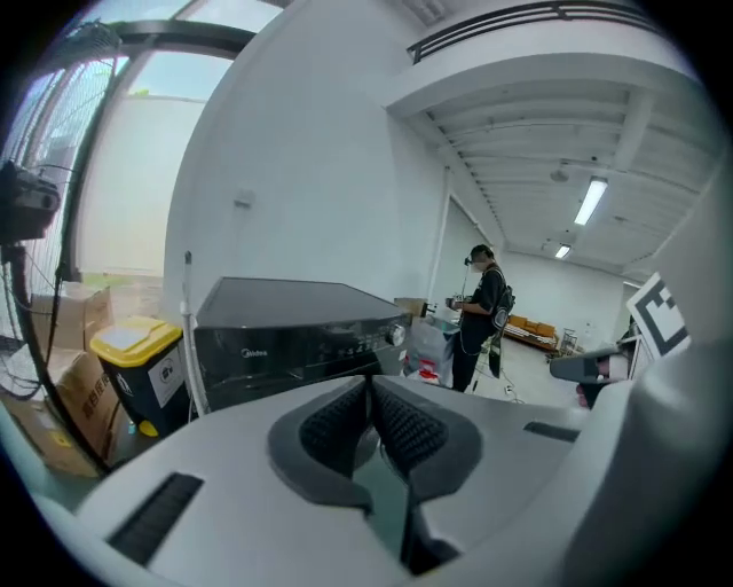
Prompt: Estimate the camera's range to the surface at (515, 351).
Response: Approximately 128.5in.

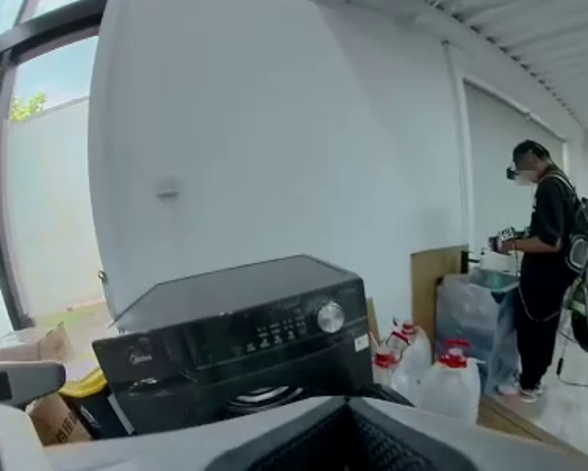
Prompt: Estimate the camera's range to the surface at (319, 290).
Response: Approximately 18.7in.

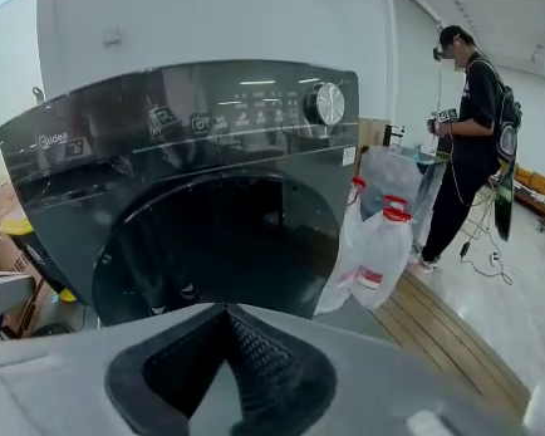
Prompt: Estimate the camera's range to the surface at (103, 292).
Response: Approximately 7.9in.

